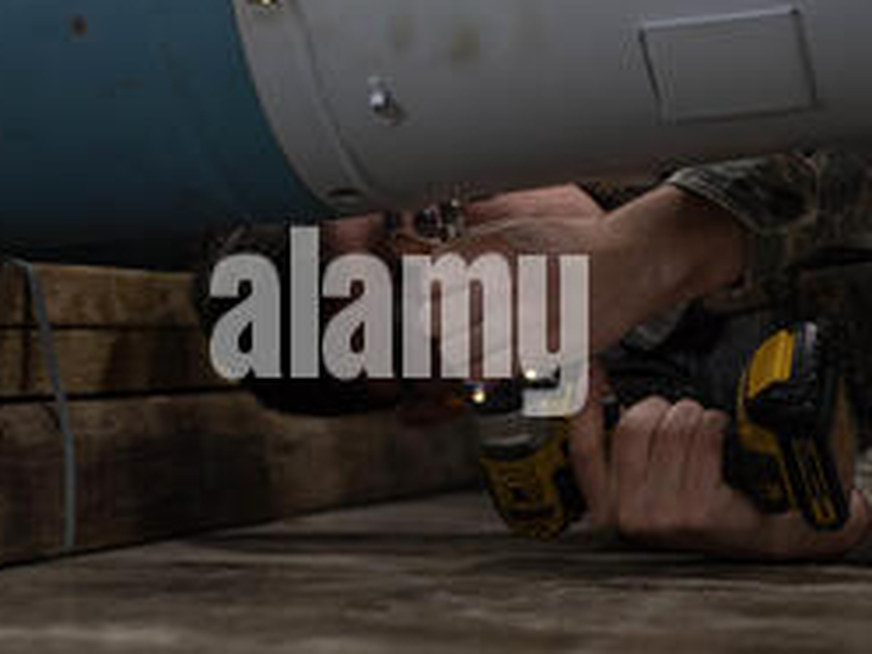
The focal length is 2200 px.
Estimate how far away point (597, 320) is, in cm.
122.0
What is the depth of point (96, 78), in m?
1.091
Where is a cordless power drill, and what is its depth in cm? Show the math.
Location: (754, 452)
Edge pixels: (481, 456), (852, 414)
Size in the image = √((852 − 481)² + (456 − 414)²) = 373 px
Actual size ≈ 20.0 cm
Distance = focal length × actual size ÷ size in the image = 2200 × 20.0 ÷ 373 = 118.0 cm
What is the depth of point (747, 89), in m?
1.039
